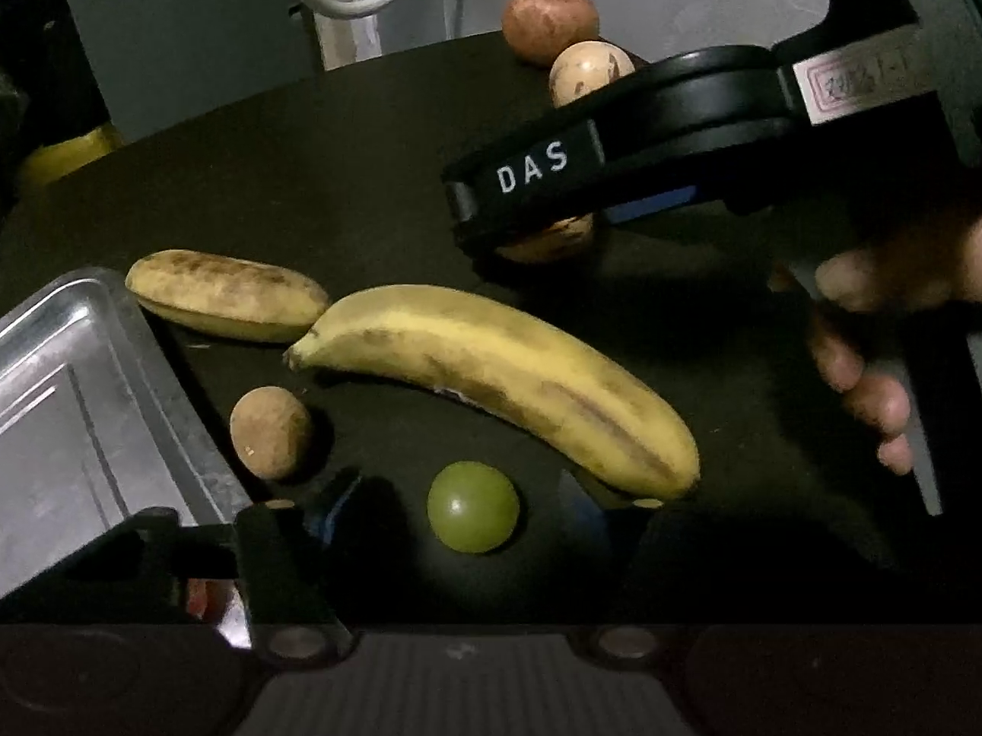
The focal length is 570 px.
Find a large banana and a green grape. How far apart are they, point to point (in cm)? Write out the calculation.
Large banana: pixel (503, 382), depth: about 16.4 cm
Green grape: pixel (473, 506), depth: about 14.9 cm
Offset in the image plane: about 3.4 cm
Depth offset = 16.4 - 14.9 = 1.5 cm
Straight-line distance = sqrt(offset in the image plane^2 + depth offset^2) = sqrt(3.4^2 + 1.5^2) = 3.7 cm
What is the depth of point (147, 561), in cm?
7.6
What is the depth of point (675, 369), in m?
0.198
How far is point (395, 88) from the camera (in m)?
0.348
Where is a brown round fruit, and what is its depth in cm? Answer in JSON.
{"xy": [271, 432], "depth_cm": 16.4}
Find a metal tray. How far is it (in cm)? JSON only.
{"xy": [39, 409], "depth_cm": 19.9}
